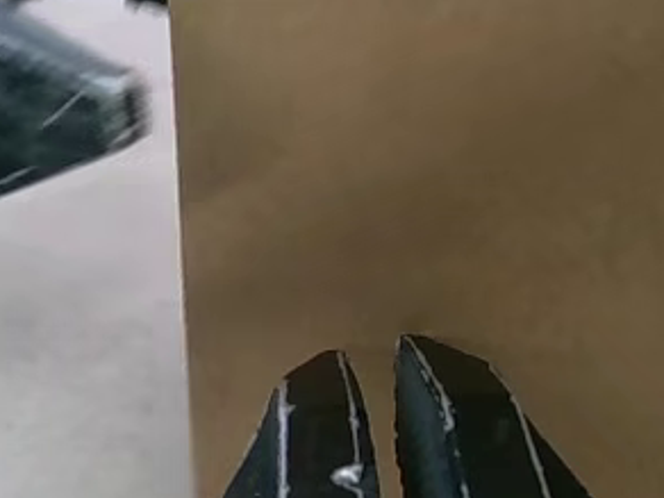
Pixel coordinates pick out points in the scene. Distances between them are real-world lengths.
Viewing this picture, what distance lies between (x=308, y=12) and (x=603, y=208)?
34 mm

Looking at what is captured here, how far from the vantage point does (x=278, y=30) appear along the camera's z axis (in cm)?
9.0

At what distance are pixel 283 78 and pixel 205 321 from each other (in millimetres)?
31

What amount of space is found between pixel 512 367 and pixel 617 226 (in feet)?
0.06

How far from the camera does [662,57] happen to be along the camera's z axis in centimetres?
8.0

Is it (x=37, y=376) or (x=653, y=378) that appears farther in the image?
(x=37, y=376)

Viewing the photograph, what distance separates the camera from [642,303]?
89 mm

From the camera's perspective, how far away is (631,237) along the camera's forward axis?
87 mm

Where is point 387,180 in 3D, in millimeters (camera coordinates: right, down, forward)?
(6, -7, 92)

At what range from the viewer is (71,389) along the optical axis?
0.19 m

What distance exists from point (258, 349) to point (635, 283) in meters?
0.04

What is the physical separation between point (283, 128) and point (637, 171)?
0.115ft

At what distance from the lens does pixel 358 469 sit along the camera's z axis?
7.0cm

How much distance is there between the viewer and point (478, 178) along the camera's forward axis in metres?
0.09

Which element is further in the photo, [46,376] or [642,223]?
[46,376]

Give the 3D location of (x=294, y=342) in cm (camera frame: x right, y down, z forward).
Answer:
(-0.4, 1.0, 10.0)

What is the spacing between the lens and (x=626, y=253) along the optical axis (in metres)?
0.09

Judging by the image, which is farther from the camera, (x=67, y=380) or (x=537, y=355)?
(x=67, y=380)

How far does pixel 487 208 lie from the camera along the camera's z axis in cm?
9.0

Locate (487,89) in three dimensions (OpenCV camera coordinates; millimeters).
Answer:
(15, -15, 86)
